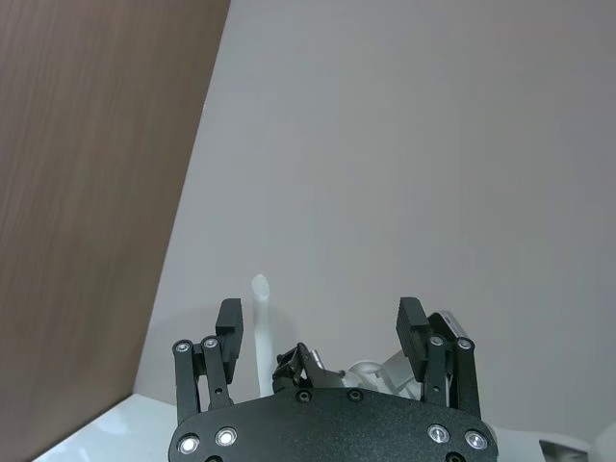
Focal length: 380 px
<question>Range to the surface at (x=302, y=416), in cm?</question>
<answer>12.9</answer>
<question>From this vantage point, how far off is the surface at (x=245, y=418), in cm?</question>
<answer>12.8</answer>
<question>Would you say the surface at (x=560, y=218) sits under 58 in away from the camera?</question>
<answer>Yes</answer>
